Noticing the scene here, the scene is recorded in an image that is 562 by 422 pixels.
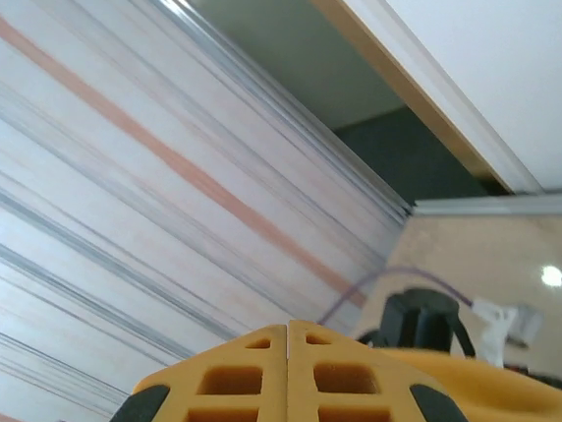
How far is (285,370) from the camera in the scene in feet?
0.23

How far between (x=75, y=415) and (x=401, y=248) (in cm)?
72.3

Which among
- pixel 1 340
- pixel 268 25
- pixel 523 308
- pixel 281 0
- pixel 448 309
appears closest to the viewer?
pixel 448 309

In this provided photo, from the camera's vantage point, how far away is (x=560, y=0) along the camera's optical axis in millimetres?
447

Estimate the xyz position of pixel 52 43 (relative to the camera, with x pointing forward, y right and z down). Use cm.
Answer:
(66.6, -39.7, -29.1)

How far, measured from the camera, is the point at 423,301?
386 mm

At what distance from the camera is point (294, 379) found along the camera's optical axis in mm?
66

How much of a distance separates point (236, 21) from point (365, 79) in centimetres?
119.9

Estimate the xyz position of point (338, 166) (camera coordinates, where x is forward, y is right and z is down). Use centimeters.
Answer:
(91.1, 13.6, -10.5)

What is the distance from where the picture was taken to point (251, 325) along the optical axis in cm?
82.5

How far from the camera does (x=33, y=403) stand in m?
0.66

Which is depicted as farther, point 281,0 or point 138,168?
point 281,0

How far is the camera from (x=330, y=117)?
3700 mm

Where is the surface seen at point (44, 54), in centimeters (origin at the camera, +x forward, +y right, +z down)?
(66.1, -40.7, -26.9)

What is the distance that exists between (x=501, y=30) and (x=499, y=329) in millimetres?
399

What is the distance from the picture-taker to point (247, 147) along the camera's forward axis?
2.695 ft

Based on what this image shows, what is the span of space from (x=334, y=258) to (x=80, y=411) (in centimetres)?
58.3

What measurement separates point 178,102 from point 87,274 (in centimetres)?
36.2

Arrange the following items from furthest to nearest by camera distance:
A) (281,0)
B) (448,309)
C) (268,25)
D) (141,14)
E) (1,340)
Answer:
(268,25)
(281,0)
(141,14)
(1,340)
(448,309)

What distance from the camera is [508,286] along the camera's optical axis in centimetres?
62.4

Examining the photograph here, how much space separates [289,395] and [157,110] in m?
0.76

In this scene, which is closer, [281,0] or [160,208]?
[160,208]

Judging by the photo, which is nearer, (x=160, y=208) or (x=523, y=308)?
(x=523, y=308)
